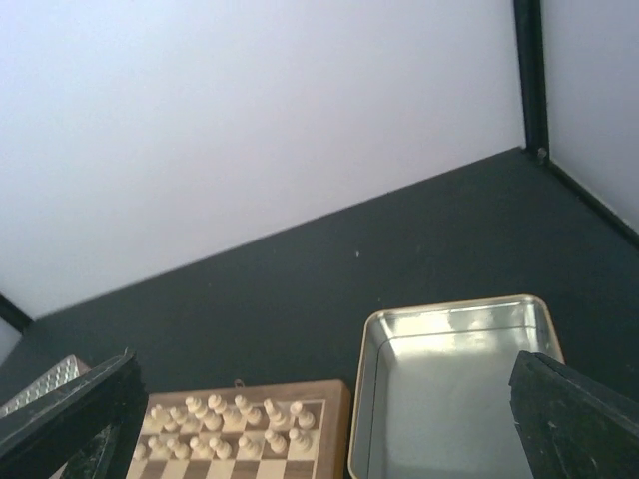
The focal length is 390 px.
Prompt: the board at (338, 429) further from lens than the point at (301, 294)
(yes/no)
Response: No

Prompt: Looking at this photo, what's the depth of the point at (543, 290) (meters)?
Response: 0.449 m

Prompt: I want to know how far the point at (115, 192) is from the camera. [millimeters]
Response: 757 mm

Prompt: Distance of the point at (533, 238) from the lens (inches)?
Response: 20.2 in

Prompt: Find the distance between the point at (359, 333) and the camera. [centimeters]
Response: 50.4 cm

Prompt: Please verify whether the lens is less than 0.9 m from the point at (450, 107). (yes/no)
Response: Yes

